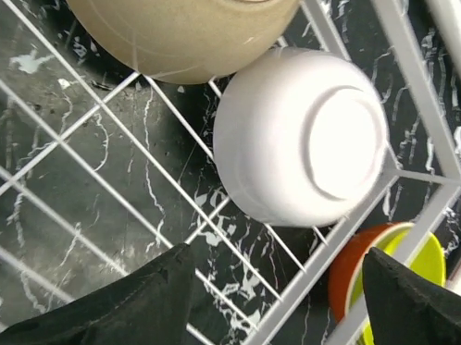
Camera view: the pale beige bowl at pixel (185, 30) left or right of the gripper?
Left
How far ahead of your fingertips is the pale beige bowl at pixel (185, 30), counting only the way the gripper faces?
Roughly 0.074 m
distance left right from fingers to the white bowl at pixel (300, 120)?
Right: 0.011 m
If the end effector travels 0.16 m straight along where it's pointed, does it stop short of the white bowl at pixel (300, 120)? Write 1 for yes and 0 for no.
0
